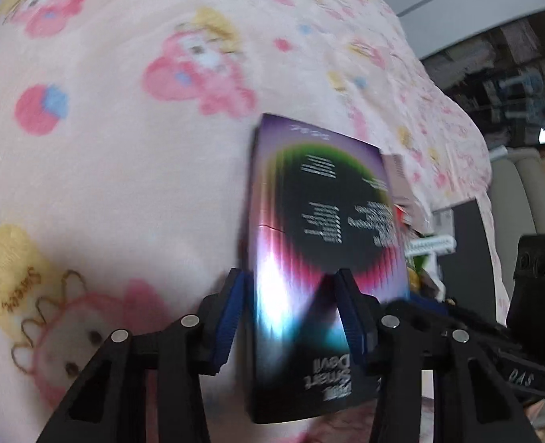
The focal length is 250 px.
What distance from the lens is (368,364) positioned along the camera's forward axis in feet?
0.207

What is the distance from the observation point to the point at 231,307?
0.092m

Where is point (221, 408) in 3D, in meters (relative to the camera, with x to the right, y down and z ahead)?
(-0.027, 0.093, 0.094)

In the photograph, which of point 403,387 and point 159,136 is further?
point 159,136

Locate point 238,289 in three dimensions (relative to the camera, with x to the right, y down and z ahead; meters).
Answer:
(-0.015, 0.029, 0.102)

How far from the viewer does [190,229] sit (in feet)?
0.363

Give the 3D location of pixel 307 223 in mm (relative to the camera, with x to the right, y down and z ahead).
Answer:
(18, 1, 124)

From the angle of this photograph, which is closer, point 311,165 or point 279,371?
point 279,371

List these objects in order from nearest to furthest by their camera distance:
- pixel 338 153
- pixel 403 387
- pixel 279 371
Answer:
pixel 403 387, pixel 279 371, pixel 338 153

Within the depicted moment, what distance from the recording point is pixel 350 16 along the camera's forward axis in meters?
0.386

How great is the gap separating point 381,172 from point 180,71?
0.146 meters

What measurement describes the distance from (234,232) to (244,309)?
4.0 cm

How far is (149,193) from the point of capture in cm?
9.9

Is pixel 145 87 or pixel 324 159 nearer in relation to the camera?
pixel 145 87

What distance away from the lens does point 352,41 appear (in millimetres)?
311

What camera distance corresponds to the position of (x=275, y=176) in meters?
0.129

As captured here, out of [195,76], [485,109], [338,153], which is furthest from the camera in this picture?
[485,109]

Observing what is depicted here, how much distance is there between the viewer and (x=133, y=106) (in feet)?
0.316

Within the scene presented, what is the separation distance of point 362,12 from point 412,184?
53.6 cm

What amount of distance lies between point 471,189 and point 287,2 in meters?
0.842

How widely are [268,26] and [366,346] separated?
0.232m

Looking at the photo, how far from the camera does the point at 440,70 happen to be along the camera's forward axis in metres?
1.250

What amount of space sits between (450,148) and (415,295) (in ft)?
2.564
